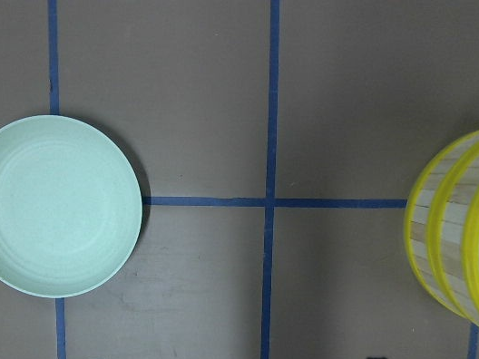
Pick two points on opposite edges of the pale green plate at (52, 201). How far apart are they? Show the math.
Real span ≈ 19.8 cm
Edge pixels: (51, 115), (51, 296)
Apparent span = 296 - 115 = 181 px
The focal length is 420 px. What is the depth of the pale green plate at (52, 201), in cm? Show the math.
Depth = focal length * real span / apparent span = 420 * 19.8 / 181 = 45.9 cm
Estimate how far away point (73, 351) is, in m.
0.50
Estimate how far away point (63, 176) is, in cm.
47.3
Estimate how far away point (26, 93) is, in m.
0.47
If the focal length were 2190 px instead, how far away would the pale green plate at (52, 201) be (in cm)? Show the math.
Depth = focal length * real span / apparent span = 2190 * 19.8 / 181 = 239.6 cm
